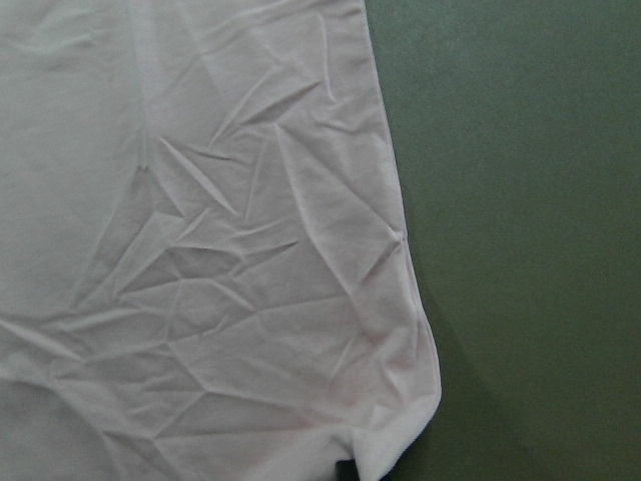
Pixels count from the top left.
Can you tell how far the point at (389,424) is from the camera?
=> approximately 18.7 centimetres
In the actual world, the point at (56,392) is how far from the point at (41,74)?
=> approximately 15.1 centimetres
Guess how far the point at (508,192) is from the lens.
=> approximately 19.6 centimetres
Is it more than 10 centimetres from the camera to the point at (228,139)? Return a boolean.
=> true
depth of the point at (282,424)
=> approximately 19.4 centimetres
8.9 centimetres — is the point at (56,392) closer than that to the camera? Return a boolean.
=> false
